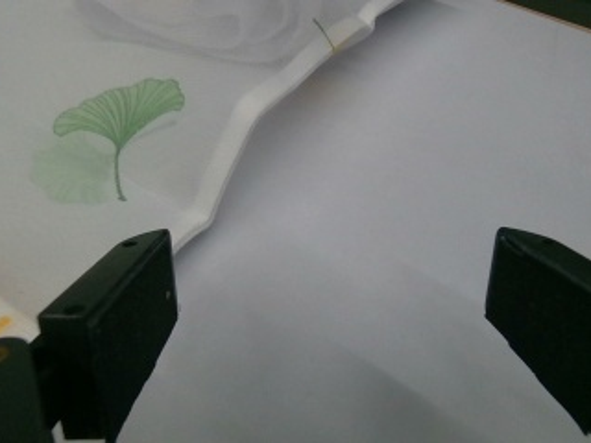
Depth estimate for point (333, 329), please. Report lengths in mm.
137 millimetres
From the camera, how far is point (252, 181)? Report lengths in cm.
17.5 centimetres
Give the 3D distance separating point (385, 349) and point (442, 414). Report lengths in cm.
2.5 centimetres
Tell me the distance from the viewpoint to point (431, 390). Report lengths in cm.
12.8 centimetres
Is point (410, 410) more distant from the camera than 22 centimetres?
nope
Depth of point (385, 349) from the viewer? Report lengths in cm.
13.5 centimetres
